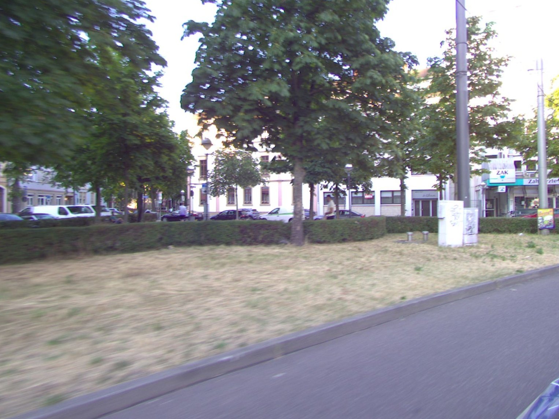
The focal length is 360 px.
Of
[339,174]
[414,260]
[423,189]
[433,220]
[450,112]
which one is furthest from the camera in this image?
[423,189]

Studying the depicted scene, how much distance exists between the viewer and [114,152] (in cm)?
1759

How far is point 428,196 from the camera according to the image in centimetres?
3855

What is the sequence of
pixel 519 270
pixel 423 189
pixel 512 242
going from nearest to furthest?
pixel 519 270 → pixel 512 242 → pixel 423 189

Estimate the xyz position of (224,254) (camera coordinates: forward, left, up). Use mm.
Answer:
(8902, 1342, -1055)

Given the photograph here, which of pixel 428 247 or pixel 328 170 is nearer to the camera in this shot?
pixel 428 247

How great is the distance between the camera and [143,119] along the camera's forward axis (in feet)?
57.0

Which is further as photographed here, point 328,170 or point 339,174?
point 339,174

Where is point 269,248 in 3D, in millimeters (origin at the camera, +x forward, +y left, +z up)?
(9995, 269, -1033)

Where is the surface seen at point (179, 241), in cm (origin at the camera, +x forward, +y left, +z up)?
(1139, 315, -97)

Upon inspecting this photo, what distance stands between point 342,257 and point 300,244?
2.79 m

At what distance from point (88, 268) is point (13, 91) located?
3255mm

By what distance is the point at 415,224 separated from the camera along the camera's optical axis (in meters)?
17.6

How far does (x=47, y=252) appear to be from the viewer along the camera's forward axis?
8523 millimetres

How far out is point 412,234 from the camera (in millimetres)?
14181

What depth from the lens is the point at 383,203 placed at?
39295 millimetres

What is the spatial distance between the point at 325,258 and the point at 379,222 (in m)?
6.55

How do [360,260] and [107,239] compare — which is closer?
[360,260]

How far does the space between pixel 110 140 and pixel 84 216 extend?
395 inches

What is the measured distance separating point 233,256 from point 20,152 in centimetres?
476

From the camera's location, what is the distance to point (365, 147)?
11092 mm

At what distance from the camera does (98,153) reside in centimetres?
1765

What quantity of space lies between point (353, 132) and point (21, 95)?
8048 mm
